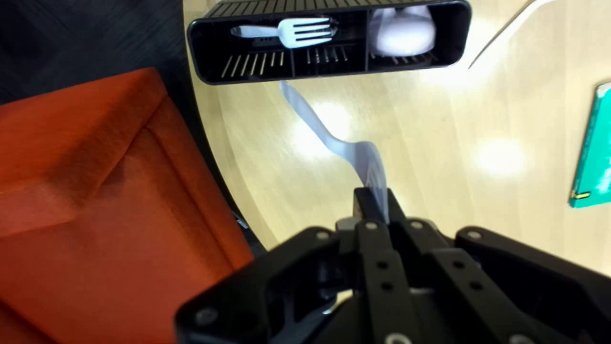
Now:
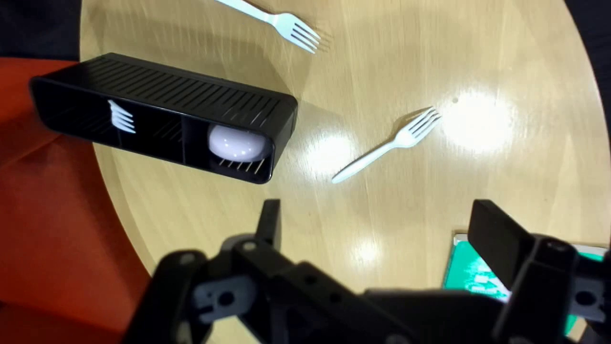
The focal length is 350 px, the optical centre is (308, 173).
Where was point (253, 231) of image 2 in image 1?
[381, 161]
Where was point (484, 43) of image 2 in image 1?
out of view
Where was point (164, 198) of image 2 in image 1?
[283, 158]
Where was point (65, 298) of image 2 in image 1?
[157, 326]
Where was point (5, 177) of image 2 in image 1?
[79, 211]
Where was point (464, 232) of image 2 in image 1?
[607, 80]
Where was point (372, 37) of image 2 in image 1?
out of view
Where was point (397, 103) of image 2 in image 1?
out of view
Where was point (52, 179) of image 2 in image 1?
[132, 195]
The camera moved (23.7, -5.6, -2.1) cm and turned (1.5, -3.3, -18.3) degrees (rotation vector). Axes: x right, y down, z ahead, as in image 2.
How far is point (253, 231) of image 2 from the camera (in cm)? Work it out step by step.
Match in image 1: (381, 161)
Lens distortion: small
With the camera's turn undone = (381, 161) rotated by (-1.5, 3.3, 18.3) degrees = (401, 197)
Shift in x = 401 − 253 = 148 px
Pixels from centre = 401 − 308 = 93 px
Depth = (focal length × move right − pixels from centre × move ahead) / shift = (350 × 23.7 − 93 × (-2.1)) / 148 = (8295 − (-195.3)) / 148 = 8490.3 / 148 = 57.4 cm
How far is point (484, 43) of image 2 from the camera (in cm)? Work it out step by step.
Match in image 1: out of view, so can't triangulate
Estimated depth ≈ 33.8 cm
